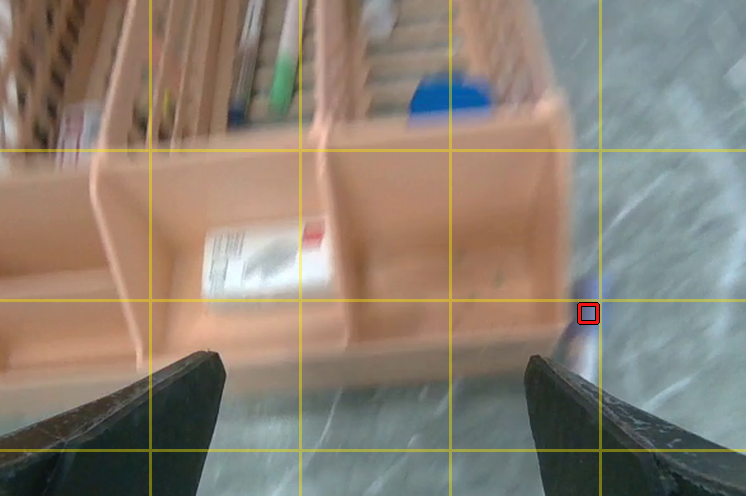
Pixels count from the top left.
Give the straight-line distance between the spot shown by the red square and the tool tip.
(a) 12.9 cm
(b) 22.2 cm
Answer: a
